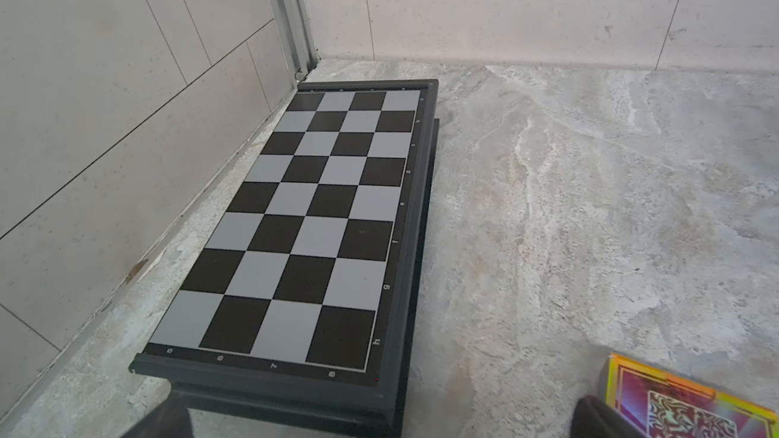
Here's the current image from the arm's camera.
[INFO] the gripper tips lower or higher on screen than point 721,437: Higher.
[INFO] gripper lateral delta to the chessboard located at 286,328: Left by 1.9 inches.
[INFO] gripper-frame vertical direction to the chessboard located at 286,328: Down.
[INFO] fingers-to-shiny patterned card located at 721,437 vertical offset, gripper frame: Down by 2.4 inches.
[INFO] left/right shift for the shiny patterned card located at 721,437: Right by 4.9 inches.
